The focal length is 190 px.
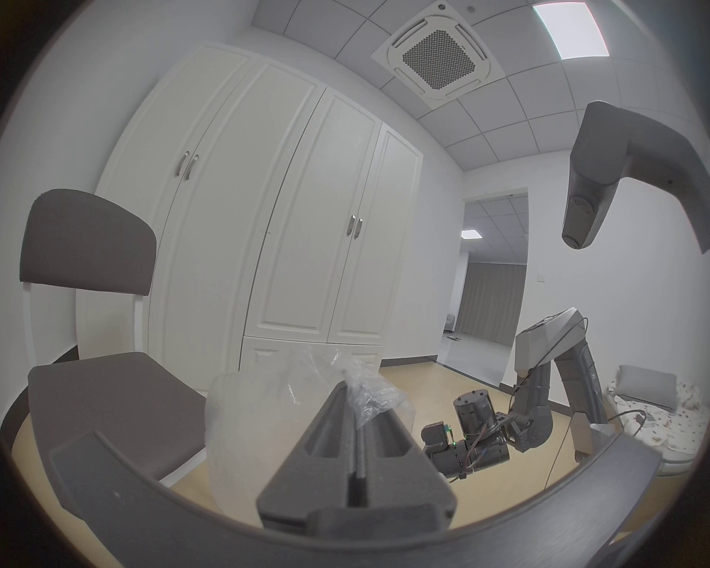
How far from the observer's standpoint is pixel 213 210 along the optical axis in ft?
1.978

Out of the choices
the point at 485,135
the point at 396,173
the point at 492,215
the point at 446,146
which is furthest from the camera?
the point at 492,215

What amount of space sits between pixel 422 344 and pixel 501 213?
317.6 centimetres

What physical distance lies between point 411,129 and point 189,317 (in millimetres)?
2664

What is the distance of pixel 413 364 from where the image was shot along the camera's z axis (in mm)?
2237

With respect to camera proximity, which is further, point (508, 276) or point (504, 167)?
point (508, 276)

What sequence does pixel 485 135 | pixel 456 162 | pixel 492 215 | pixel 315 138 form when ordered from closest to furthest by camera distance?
pixel 315 138
pixel 485 135
pixel 456 162
pixel 492 215

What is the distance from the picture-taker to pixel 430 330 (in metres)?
2.344

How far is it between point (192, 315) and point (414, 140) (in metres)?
2.580

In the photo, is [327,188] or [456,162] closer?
[327,188]

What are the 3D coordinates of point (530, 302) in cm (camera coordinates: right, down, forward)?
(188.9, 18.8, 160.7)

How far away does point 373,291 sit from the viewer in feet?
3.472

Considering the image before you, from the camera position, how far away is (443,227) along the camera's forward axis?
7.458ft

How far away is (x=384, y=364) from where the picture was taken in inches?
76.87

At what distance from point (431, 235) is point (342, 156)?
5.313 feet

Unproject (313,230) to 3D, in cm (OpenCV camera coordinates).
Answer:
(-18.5, -24.6, 83.5)

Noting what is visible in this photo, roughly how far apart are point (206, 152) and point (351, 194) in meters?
0.686

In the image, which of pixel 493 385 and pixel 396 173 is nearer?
pixel 396 173

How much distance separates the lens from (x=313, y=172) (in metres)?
0.796

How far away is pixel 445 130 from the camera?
1856mm

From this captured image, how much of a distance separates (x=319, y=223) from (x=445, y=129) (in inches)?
92.20

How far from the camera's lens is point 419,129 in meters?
1.899

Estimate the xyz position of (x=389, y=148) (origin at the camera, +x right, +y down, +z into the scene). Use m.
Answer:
(0.213, -0.831, 1.007)
